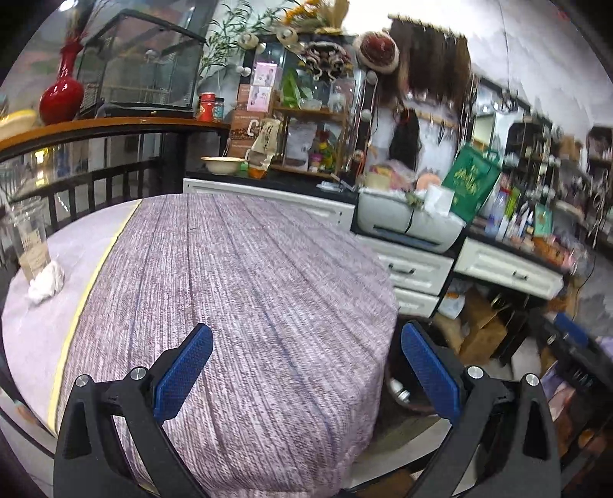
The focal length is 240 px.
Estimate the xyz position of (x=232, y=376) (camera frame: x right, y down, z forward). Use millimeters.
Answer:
(-67, 107, 184)

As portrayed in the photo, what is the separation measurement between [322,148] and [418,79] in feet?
2.15

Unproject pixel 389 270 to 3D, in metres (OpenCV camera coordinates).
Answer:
(0.330, 0.052, 0.914)

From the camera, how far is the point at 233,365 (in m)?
0.20

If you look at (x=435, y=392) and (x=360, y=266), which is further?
(x=360, y=266)

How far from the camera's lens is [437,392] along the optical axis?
6.9 centimetres

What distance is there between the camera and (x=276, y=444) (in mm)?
134

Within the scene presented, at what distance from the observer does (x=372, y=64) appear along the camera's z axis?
2.625ft

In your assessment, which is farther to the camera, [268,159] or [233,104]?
[233,104]

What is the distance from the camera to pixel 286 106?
903 millimetres

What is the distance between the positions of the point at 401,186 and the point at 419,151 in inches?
11.53

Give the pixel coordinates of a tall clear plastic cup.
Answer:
(29, 238)

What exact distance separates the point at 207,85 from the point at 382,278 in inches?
62.27

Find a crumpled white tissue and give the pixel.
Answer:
[47, 282]

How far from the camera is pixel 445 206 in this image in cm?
74.2

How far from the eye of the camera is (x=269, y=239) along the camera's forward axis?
0.47 metres

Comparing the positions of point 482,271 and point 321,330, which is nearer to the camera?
point 321,330

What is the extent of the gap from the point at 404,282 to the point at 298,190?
572mm

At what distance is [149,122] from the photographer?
64.4 centimetres
